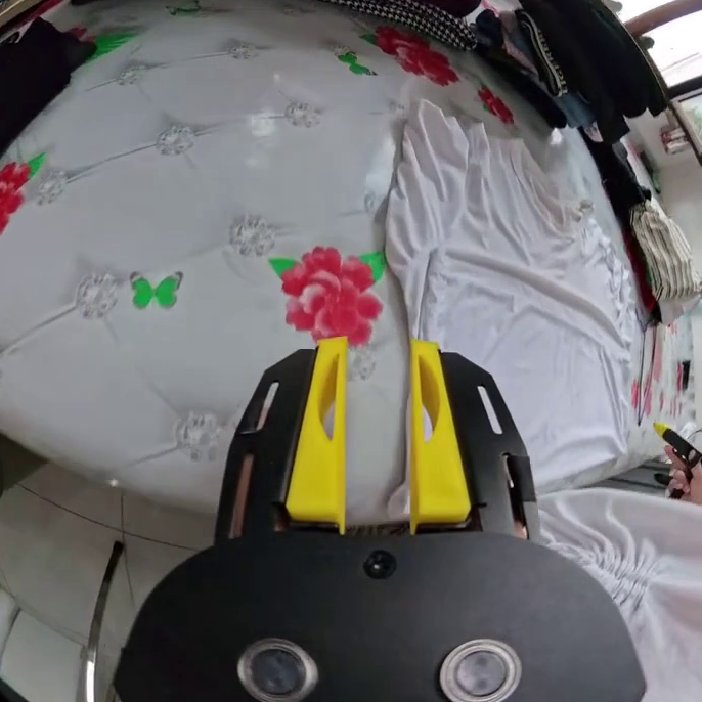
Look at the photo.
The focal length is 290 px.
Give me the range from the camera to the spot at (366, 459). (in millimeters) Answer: 216 millimeters
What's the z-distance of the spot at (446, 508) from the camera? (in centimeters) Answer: 6.1 centimeters
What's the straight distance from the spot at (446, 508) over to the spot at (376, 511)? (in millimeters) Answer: 193 millimeters
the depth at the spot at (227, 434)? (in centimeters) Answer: 18.3 centimeters
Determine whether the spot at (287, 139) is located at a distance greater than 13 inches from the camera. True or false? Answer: false
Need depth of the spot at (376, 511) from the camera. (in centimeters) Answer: 22.6 centimeters
